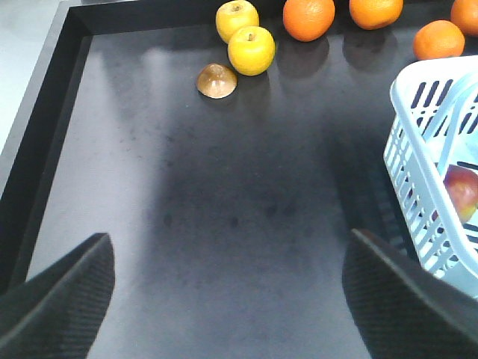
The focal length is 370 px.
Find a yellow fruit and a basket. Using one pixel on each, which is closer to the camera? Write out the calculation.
Yellow fruit: pixel (251, 48), depth ≈ 60.6 cm
Basket: pixel (434, 132), depth ≈ 48.1 cm
Comparison: 48.1 < 60.6
Closer: basket
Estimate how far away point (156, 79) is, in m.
0.665
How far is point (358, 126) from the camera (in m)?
0.571
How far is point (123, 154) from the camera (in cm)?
57.4
